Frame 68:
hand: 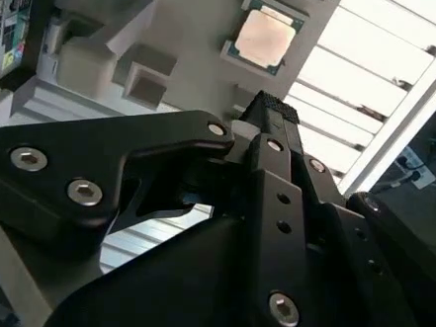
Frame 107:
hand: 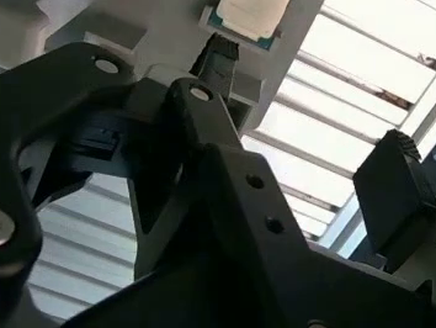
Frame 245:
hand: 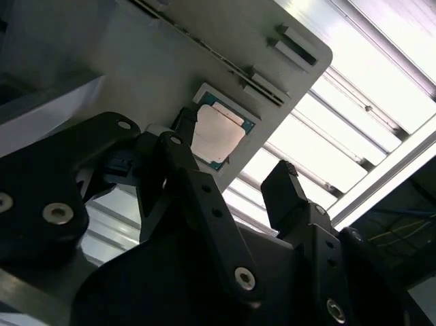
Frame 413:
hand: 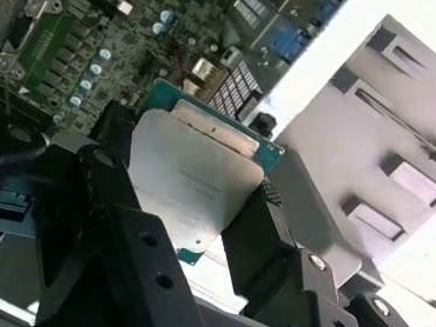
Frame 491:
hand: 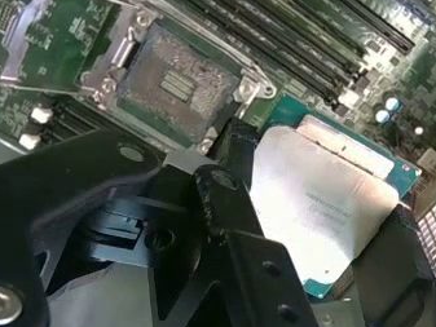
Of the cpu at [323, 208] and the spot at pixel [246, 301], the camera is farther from the cpu at [323, 208].
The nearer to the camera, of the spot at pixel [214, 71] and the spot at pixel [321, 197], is the spot at pixel [321, 197].
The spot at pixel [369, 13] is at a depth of 28.6 centimeters.
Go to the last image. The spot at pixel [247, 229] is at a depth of 10.0 centimeters.
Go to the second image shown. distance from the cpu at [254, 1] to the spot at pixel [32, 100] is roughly 26.1 centimeters
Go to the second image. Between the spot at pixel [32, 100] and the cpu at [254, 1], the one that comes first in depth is the spot at pixel [32, 100].
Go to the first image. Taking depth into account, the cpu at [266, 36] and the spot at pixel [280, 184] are 25.4 centimeters apart.
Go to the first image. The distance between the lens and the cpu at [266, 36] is 32.5 centimeters.
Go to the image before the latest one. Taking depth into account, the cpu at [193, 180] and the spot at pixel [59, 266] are 5.7 centimeters apart.
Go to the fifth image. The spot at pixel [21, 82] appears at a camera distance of 33.5 centimeters.
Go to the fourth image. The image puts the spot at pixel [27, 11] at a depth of 30.7 centimeters.
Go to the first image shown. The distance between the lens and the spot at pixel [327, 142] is 40.6 centimeters.
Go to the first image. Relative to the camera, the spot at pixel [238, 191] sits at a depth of 11.2 centimeters.
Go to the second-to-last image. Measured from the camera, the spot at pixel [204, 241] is 15.8 centimeters away.
